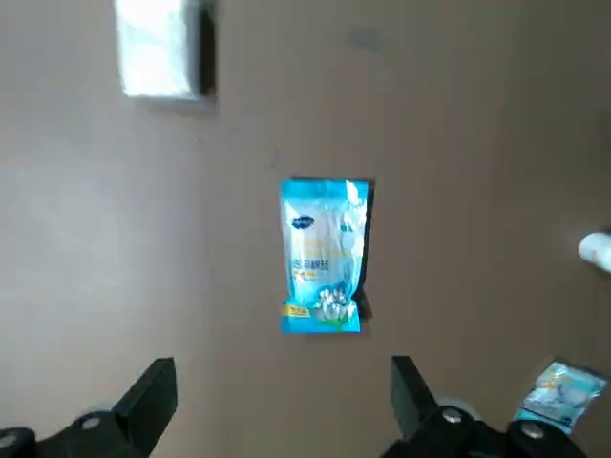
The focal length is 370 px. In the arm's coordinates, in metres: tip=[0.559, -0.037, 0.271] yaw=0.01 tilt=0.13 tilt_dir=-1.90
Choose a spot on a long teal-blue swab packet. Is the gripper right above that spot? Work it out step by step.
Long teal-blue swab packet: pixel (323, 212)
Spot straight below the gripper: (309, 225)
Error right in the image ≈ 0.014 m
Error up in the image ≈ 0.014 m
Image right, in the arm's axes = (cos(yaw), sin(yaw)) = (cos(0.01), sin(0.01)) = (1.000, 0.010)
Image up, in the arm's axes = (-sin(yaw), cos(yaw)) = (-0.010, 1.000)
Move = error right × image right + error up × image up = 0.014 × (1.000, 0.010) + 0.014 × (-0.010, 1.000) = (0.014, 0.014) m
New position = tip + move = (0.559, -0.037) + (0.014, 0.014) = (0.573, -0.023) m
Distance to move = √(0.014² + 0.014²) = 0.01980 m
Lined up (within 0.02 m)? 0.01980 < 0.02, so yes
